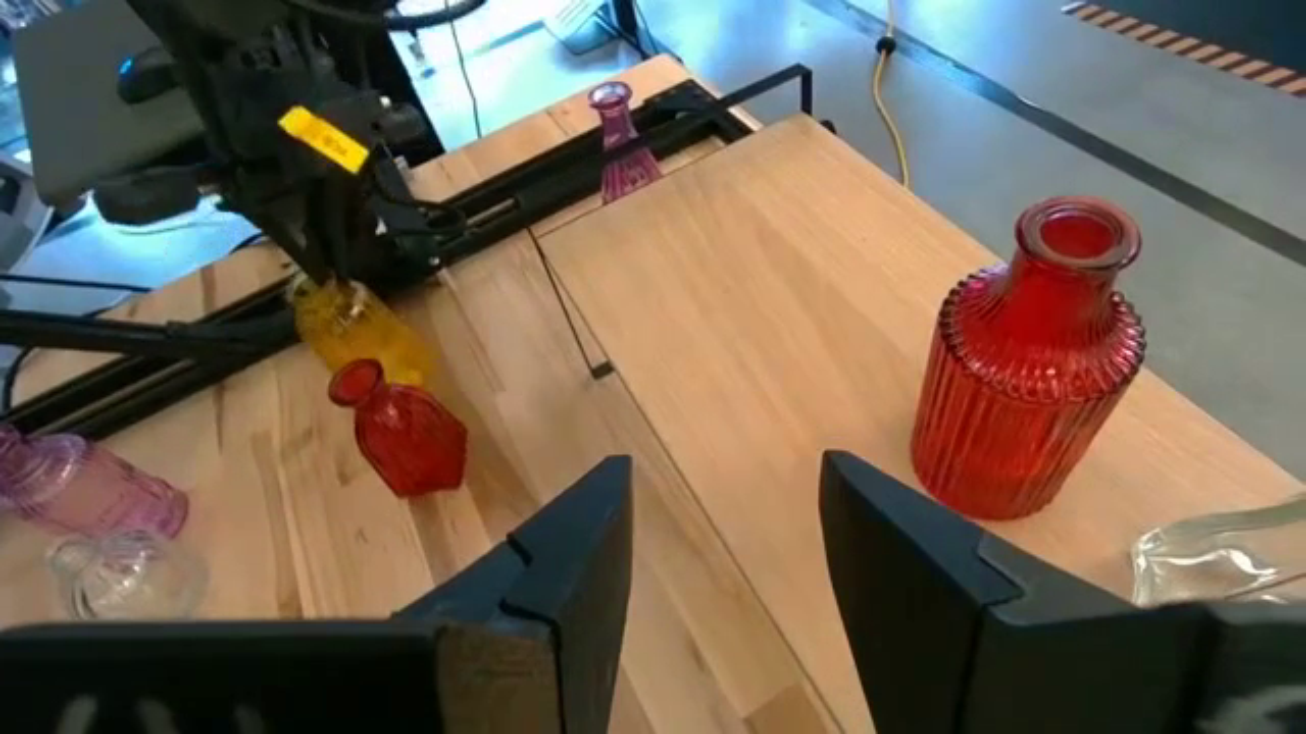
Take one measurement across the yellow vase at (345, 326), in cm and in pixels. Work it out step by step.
Physical size: about 9.2 cm
Opposite edges: (293, 317), (420, 339)
Apparent size = sqrt((420 - 293)^2 + (339 - 317)^2) = 129 px
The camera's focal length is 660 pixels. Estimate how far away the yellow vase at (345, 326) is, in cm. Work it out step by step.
Depth = focal length * physical size / apparent size = 660 * 9.2 / 129 = 47.1 cm
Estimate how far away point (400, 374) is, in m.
0.50
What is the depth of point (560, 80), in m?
2.40
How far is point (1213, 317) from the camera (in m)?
1.42
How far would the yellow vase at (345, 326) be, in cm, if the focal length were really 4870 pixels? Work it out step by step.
Depth = focal length * physical size / apparent size = 4870 * 9.2 / 129 = 347.3 cm
